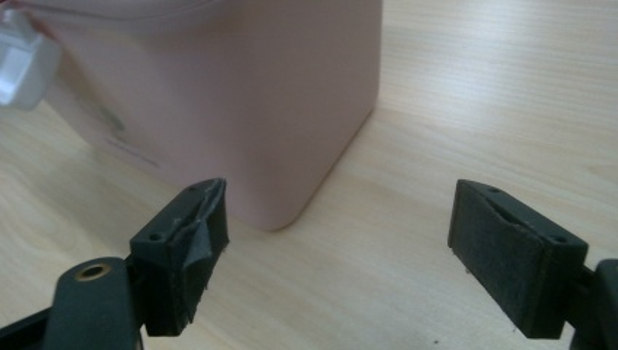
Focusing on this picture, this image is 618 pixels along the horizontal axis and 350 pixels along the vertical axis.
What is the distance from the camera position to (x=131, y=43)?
111 mm

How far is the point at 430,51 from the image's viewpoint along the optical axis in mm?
283

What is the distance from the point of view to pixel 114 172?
0.788 feet

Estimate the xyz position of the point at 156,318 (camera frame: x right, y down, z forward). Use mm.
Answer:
(-33, 31, 67)

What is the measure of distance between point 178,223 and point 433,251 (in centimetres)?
13.3

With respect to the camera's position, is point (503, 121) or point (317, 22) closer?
point (317, 22)

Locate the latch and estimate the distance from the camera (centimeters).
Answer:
[22, 66], 13.3 centimeters

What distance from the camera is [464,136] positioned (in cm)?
21.0

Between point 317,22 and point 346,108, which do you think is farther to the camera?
point 346,108

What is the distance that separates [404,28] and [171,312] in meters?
0.333

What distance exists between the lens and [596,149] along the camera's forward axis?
18.7 centimetres

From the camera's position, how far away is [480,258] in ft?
0.279

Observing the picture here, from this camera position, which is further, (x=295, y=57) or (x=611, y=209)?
(x=611, y=209)

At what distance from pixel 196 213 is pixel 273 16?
0.262ft

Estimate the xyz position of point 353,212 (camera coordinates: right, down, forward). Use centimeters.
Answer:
(2.6, 2.2, 18.5)

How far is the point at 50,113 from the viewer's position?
0.312 meters

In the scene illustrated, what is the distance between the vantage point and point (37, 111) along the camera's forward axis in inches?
12.50

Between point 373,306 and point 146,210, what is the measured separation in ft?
0.515
